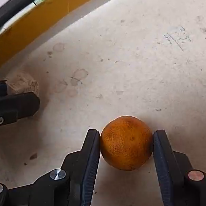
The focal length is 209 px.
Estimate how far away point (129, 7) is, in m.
0.19
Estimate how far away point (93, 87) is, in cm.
16.2
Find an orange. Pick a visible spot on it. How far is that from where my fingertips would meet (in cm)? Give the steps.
Where the fingertips would meet: pixel (125, 138), depth: about 12.9 cm
Orange: pixel (125, 143), depth: about 11.2 cm
Ahead = object depth - fingertip depth = 11.2 - 12.9 = -1.7 cm
Right of the fingertips: about 0.0 cm
Down from the fingertips: about -0.2 cm
Total distance = sqrt(ahead^2 + right^2 + down^2) = sqrt((-1.7)^2 + 0.0^2 + (-0.2)^2) = 1.7 cm
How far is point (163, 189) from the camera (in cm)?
8.2
